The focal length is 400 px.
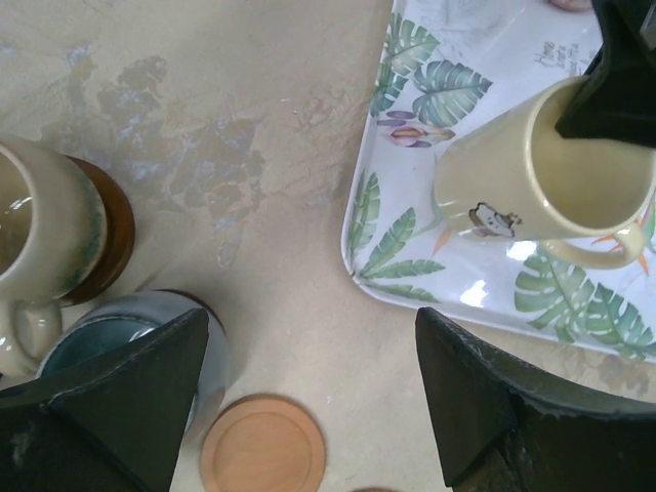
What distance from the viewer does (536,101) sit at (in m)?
0.19

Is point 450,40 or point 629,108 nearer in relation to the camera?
point 629,108

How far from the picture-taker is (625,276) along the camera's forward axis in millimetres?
330

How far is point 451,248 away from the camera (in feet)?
1.03

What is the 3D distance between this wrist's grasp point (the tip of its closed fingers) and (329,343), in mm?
162

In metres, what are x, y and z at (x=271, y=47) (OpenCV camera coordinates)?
(-0.049, -0.160, 0.314)

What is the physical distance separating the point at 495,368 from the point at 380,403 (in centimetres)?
23.6

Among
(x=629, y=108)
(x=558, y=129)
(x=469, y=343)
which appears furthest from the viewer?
(x=558, y=129)

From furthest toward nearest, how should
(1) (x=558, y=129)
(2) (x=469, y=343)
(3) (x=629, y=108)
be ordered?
(1) (x=558, y=129)
(3) (x=629, y=108)
(2) (x=469, y=343)

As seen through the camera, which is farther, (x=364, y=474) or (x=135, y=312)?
(x=364, y=474)

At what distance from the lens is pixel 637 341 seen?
328 millimetres

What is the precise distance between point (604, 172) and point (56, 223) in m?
0.30

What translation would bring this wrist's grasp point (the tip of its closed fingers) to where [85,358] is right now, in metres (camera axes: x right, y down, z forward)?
(-0.120, 0.031, 0.056)

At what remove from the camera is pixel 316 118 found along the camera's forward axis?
31.4cm

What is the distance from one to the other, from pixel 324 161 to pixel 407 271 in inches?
4.22

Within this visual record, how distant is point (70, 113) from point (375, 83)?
0.23 meters

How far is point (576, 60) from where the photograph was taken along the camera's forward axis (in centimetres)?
33.4

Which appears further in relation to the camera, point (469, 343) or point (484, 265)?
point (484, 265)

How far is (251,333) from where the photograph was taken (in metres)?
0.30

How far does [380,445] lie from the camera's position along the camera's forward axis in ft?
0.99

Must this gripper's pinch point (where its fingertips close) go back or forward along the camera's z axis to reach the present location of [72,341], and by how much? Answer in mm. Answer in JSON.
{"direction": "forward", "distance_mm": 53}

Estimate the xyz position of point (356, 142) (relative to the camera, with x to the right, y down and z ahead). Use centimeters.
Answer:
(1.8, -8.4, 31.7)

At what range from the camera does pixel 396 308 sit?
0.31 meters

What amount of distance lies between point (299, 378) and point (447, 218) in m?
0.16

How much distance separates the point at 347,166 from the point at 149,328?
18.6 cm

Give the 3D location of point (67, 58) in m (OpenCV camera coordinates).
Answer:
(-0.200, -0.143, 0.296)

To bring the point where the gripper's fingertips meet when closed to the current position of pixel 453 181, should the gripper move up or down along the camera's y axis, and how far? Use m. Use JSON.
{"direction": "up", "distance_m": 0.070}
